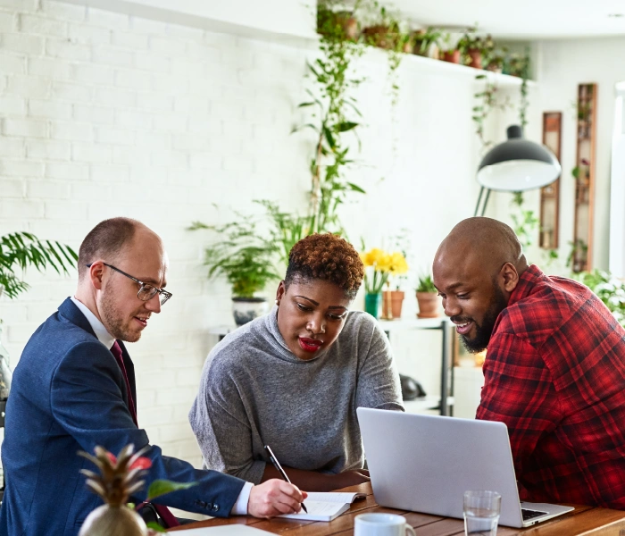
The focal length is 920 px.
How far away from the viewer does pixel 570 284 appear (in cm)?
241

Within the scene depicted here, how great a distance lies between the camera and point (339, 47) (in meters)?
4.98

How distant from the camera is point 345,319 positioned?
2.68 m

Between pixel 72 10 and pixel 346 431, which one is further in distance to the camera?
pixel 72 10

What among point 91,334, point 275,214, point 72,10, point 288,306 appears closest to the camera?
point 91,334

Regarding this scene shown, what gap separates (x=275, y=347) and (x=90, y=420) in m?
0.75

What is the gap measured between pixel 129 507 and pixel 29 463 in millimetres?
761

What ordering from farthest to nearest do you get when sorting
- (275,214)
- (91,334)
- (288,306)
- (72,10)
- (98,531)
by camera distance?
(275,214), (72,10), (288,306), (91,334), (98,531)

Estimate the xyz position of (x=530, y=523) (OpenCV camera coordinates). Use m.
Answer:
(0.46, 0.53, 1.92)

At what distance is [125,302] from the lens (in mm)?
2156

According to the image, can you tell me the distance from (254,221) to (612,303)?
83.4 inches

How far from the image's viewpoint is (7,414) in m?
2.08

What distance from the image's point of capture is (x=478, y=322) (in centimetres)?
238

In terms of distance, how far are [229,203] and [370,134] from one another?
3.84 feet

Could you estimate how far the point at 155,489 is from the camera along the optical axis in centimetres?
129

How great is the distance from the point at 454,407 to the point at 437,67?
2.14 meters

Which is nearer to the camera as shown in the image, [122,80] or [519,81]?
[122,80]

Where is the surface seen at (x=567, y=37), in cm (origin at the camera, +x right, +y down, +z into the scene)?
(170, -154, 610)

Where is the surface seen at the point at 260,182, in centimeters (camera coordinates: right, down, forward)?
(-28, -45, 487)

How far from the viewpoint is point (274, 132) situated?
4918 millimetres

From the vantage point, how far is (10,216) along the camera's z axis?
3906 millimetres

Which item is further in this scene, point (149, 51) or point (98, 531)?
point (149, 51)

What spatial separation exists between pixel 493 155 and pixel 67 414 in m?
3.51
